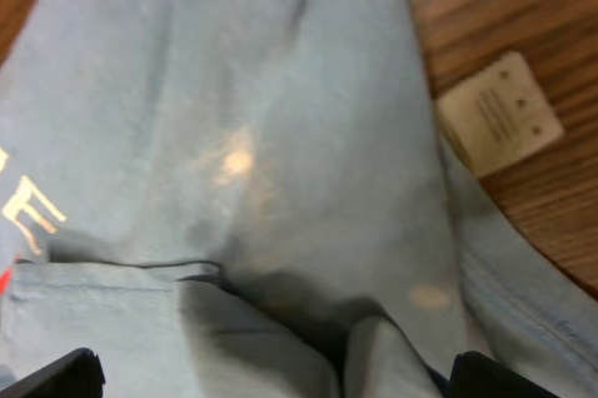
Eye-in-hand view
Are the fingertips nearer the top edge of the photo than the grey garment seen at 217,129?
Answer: no
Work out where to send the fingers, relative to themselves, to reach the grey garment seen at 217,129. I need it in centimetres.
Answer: left: 2.0 / up: 4.3 / forward: 6.5
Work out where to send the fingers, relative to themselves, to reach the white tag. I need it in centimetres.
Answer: right: 6.3 / up: 5.0 / forward: 4.3
